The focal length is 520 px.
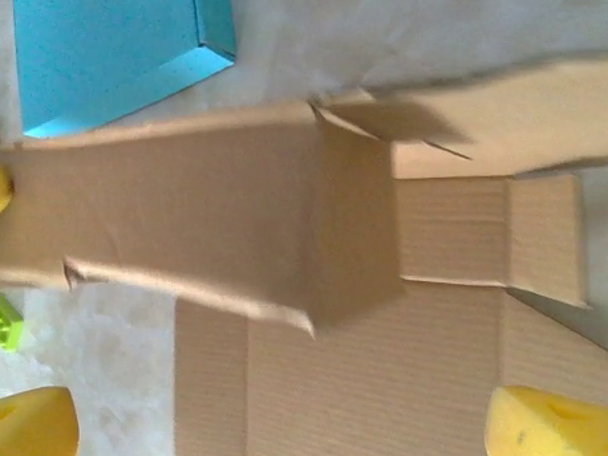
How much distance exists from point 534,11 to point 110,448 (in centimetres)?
38.3

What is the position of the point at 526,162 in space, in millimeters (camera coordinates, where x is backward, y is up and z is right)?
(-194, 24, 81)

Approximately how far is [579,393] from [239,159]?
7.10 inches

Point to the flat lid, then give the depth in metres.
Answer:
[385, 411], 0.261 metres

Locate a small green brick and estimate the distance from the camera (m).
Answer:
(1, 320), 0.443 m

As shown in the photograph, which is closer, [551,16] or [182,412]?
[551,16]

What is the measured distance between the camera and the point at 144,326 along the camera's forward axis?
1.177 feet

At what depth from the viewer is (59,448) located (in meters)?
0.087

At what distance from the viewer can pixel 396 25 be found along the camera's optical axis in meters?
0.257

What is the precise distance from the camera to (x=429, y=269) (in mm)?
249

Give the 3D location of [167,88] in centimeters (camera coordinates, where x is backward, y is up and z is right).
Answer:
(-33.3, 9.1, -8.8)

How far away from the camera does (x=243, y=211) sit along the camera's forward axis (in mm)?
114

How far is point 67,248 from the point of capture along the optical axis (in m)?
0.152

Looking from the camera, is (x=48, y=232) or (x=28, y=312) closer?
(x=48, y=232)

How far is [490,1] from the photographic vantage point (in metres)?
0.233

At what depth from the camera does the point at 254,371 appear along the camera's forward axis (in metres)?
0.306

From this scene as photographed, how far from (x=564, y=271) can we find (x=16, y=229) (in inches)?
8.22

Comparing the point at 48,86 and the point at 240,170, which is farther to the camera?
the point at 48,86

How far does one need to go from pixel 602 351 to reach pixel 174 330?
242 mm
